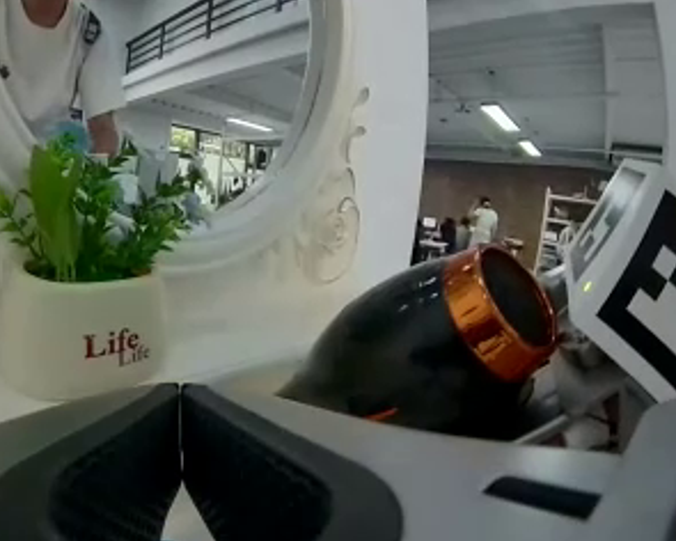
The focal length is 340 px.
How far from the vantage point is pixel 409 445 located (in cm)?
8.5

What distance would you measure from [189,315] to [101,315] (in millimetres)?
177

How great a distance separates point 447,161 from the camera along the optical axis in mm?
5893

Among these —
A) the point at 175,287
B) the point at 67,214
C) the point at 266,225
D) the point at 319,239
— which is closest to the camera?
the point at 67,214

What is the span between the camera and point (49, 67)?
0.184 m

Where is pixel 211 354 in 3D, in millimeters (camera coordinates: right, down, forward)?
(-105, 77, 290)

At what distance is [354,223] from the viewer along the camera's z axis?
583 mm

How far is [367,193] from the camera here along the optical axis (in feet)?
2.016

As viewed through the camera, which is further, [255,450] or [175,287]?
[175,287]

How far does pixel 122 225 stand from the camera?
204 mm

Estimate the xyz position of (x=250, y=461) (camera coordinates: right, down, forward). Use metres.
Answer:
(-0.018, 0.047, 0.080)

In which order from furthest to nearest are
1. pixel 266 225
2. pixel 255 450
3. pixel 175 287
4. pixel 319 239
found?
pixel 319 239 > pixel 266 225 > pixel 175 287 > pixel 255 450

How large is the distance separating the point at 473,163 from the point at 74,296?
6.244 metres

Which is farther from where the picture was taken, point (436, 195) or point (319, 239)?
point (436, 195)

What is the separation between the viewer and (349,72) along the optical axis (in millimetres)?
483

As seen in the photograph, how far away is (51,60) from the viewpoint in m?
0.184

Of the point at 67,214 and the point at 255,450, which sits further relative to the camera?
the point at 67,214

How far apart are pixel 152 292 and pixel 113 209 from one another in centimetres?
6.5

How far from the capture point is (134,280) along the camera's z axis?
19.8cm

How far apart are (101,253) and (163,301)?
58 millimetres

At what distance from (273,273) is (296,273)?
4.8 centimetres

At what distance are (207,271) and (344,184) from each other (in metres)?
0.276

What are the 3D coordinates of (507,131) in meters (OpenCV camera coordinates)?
(2.561, -1.865, 5.009)
